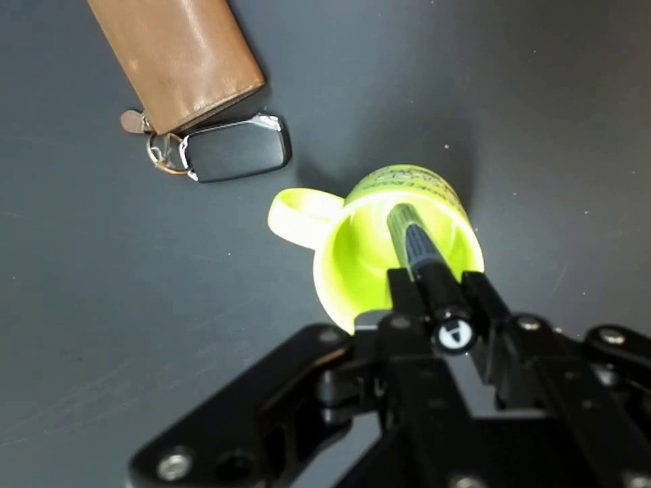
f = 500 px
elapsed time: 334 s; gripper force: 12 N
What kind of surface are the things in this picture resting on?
They are resting on a smooth, dark grey surface with a few light specks and scuffs.
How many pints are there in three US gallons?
24 pints
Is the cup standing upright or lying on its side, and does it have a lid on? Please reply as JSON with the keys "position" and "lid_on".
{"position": "upright", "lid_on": false}
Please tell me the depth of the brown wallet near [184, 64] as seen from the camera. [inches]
It's roughly 12.1 inches from the lens.
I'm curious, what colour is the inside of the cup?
Bright yellow-green
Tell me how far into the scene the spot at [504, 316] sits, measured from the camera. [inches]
Estimated at 5.2 inches.
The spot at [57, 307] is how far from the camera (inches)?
About 16.2 inches from the camera.
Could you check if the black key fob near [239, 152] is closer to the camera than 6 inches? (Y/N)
N.
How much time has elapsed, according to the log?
334 seconds
